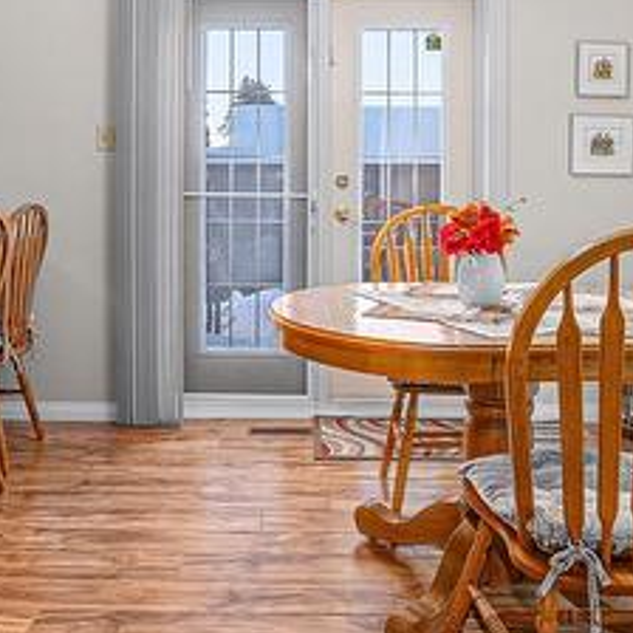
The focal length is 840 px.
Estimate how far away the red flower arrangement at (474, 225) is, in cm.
199.8
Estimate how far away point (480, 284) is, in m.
1.982
